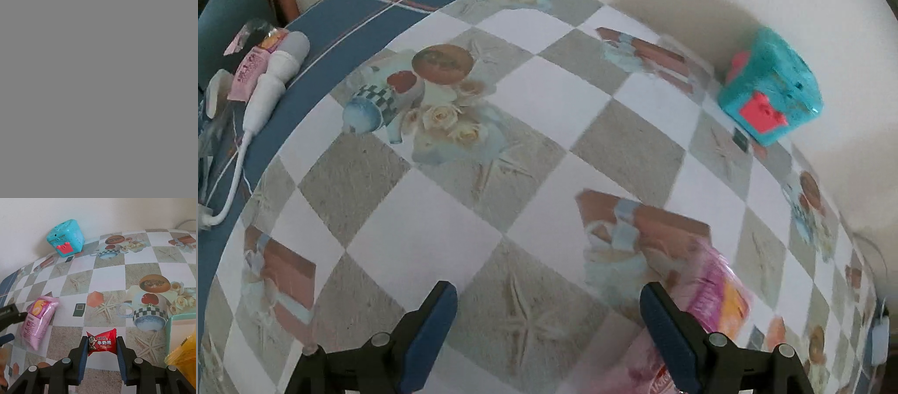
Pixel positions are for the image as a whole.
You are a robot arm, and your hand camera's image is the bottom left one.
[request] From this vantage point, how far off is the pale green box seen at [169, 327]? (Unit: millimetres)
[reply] The camera is 103 mm from the pale green box seen at [169, 327].
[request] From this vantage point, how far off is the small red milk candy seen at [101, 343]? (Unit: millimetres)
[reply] The camera is 105 mm from the small red milk candy seen at [101, 343].
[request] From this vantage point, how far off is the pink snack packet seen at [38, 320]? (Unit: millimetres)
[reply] The camera is 175 mm from the pink snack packet seen at [38, 320].
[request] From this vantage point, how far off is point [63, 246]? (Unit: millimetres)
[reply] The camera is 273 mm from point [63, 246].
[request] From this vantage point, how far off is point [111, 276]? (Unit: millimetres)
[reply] The camera is 208 mm from point [111, 276].
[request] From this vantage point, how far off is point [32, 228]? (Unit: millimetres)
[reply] The camera is 295 mm from point [32, 228].
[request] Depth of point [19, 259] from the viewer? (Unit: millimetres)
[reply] Its depth is about 411 mm.
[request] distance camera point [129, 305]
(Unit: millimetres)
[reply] Its depth is about 164 mm.
